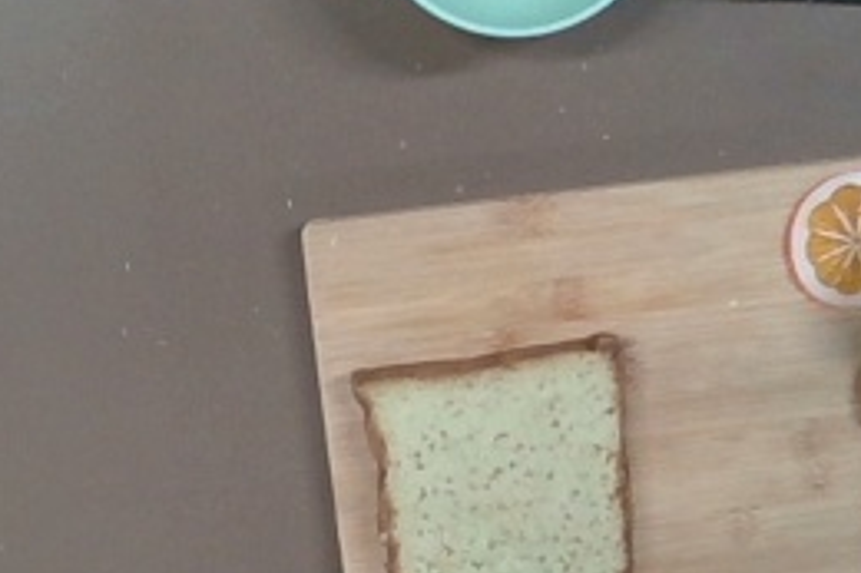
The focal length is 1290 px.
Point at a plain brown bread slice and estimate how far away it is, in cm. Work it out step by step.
Pixel: (498, 445)
Edges: (383, 528), (626, 491)
Apparent size = sqrt((626 - 383)^2 + (528 - 491)^2) = 246 px
Physical size: about 10.7 cm
Distance from the camera = focal length * physical size / apparent size = 1290 * 10.7 / 246 = 56.1 cm
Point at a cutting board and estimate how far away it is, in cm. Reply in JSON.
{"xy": [750, 425], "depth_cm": 56.4}
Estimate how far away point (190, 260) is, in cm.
56.0
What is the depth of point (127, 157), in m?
0.550
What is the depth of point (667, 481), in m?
0.569
